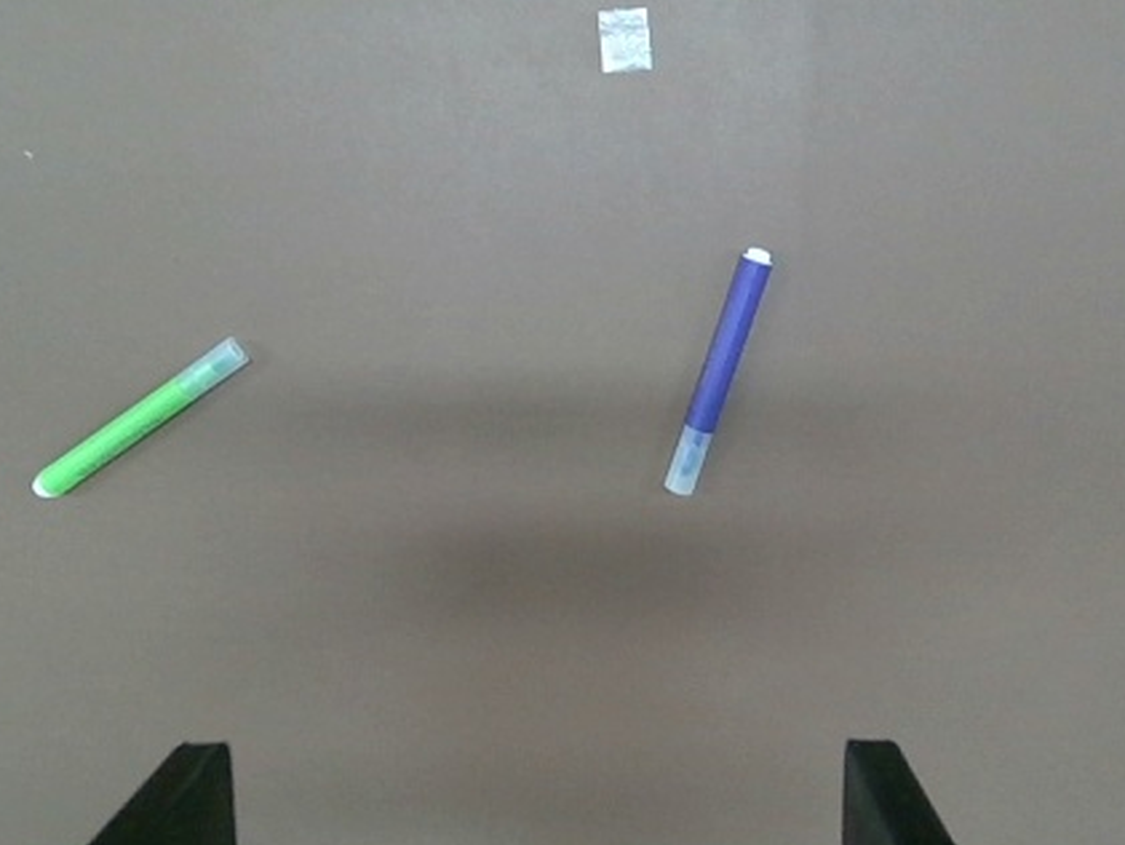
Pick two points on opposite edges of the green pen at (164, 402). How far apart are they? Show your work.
Actual size ≈ 13.4 cm
Edge pixels: (36, 493), (241, 348)
Size in pixels = √((241 − 36)² + (493 − 348)²) = 251 px
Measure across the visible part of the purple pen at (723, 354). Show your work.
Actual size ≈ 13.4 cm
Edge pixels: (676, 493), (761, 248)
Size in pixels = √((761 − 676)² + (493 − 248)²) = 259 px
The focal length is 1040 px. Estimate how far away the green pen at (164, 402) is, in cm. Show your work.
Distance from the camera = focal length × actual size ÷ size in pixels = 1040 × 13.4 ÷ 251 = 55.5 cm
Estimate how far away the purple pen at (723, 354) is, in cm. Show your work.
Distance from the camera = focal length × actual size ÷ size in pixels = 1040 × 13.4 ÷ 259 = 53.8 cm
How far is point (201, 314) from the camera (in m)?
0.53
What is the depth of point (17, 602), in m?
0.56
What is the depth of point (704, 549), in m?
0.56
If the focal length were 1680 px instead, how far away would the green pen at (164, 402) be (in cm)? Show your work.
Distance from the camera = focal length × actual size ÷ size in pixels = 1680 × 13.4 ÷ 251 = 89.7 cm
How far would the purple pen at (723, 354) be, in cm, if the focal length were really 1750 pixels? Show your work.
Distance from the camera = focal length × actual size ÷ size in pixels = 1750 × 13.4 ÷ 259 = 90.5 cm
